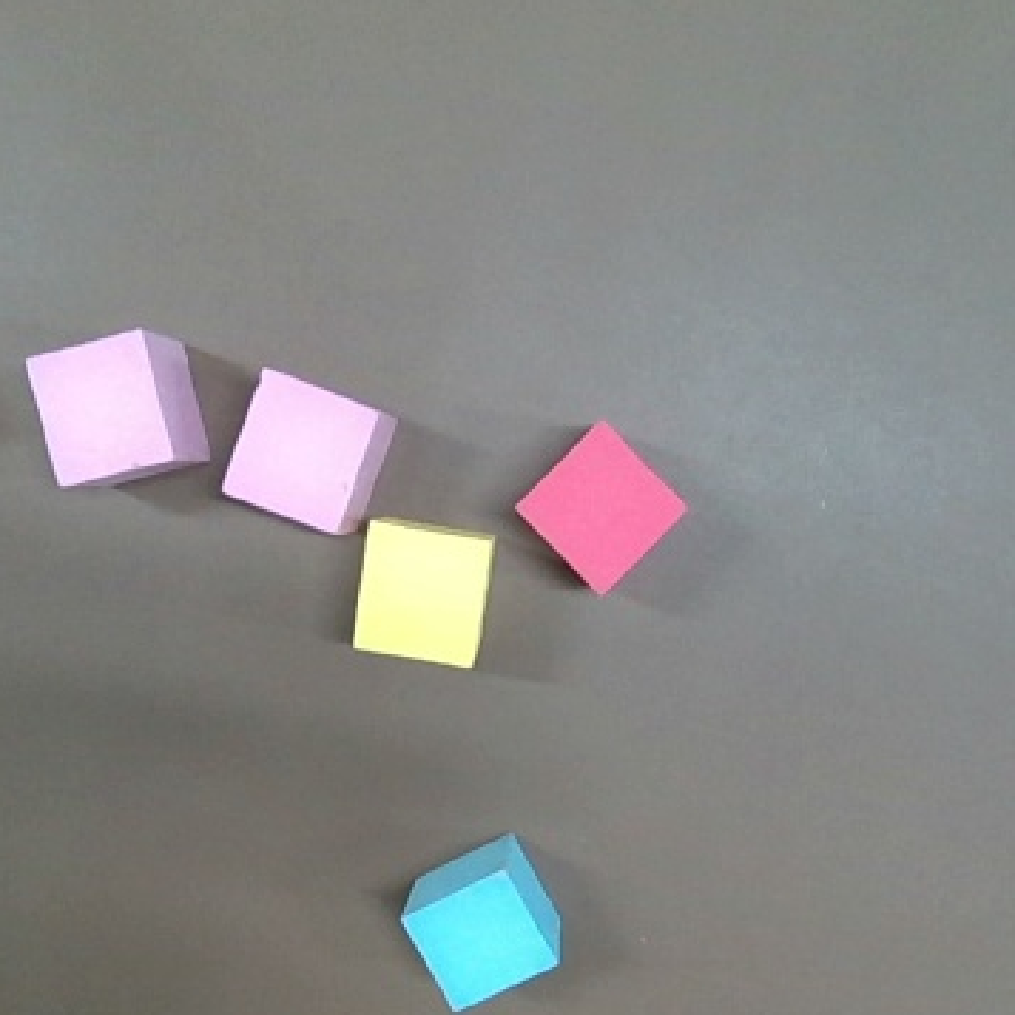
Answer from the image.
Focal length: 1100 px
depth of the pink block near 311,444
[cm] A rough figure will do. Digits only. -> 52
How wide does the hand have to open to take the pink cube near 115,399 (cm)? A rough figure will do. Digits only. -> 7
I'm wondering whether the yellow block near 425,578 is less wide than 10 centimeters. Answer yes or no. -> yes
